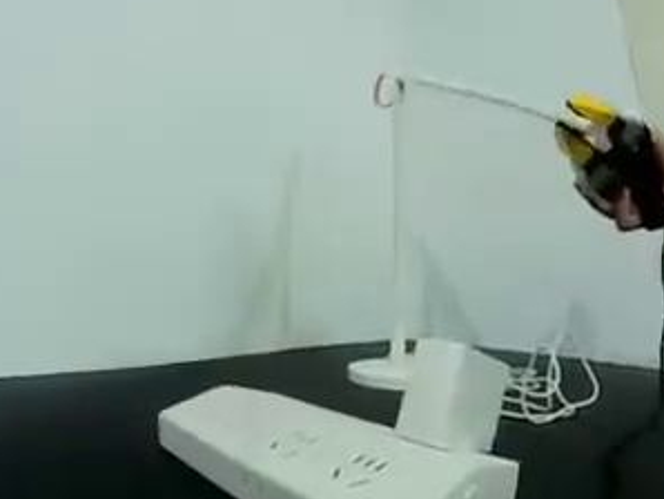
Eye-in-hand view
Quick one: depth of point column 491, row 72?
A) 913 mm B) 1937 mm
A) 913 mm
What's the camera depth reading for point column 647, row 308?
A) 144 mm B) 398 mm C) 239 mm D) 663 mm
D) 663 mm
From this vantage point, how far off is point column 232, row 348?
A) 687 mm B) 1082 mm
A) 687 mm
Distance of point column 96, row 408 from the lens?
A) 2141 mm B) 644 mm C) 353 mm D) 1174 mm
C) 353 mm
Any idea how far point column 647, row 308 is from point column 475, row 143?
A) 113 mm B) 475 mm C) 231 mm D) 973 mm
B) 475 mm
point column 627, row 36 further than 520 mm from cam
A) No B) Yes
B) Yes
How far back from the lens is point column 475, row 143?
A) 943 mm B) 1433 mm
A) 943 mm
